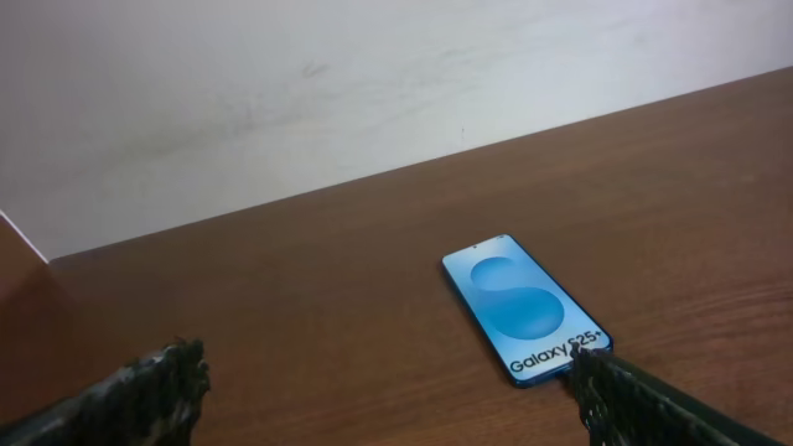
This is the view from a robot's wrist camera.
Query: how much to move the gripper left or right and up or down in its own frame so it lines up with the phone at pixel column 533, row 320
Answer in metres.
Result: Right 0.10 m, down 0.13 m
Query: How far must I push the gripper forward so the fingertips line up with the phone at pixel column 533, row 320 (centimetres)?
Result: 17 cm
